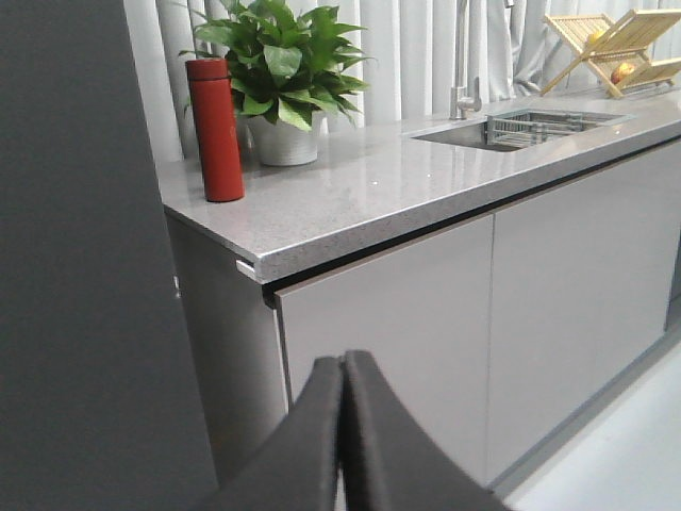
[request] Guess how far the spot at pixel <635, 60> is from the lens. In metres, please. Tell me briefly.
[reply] The estimated depth of the spot at pixel <635, 60> from the camera is 2.046 m.
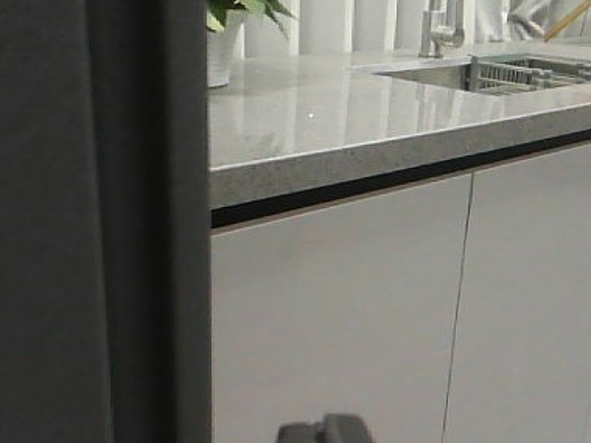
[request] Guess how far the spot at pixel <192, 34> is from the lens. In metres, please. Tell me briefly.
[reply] The estimated depth of the spot at pixel <192, 34> from the camera is 0.141 m.
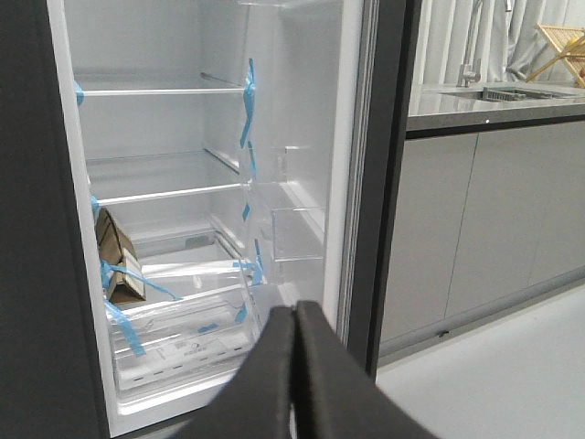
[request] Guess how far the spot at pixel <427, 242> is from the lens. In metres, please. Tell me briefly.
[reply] The estimated depth of the spot at pixel <427, 242> from the camera is 1.482 m.
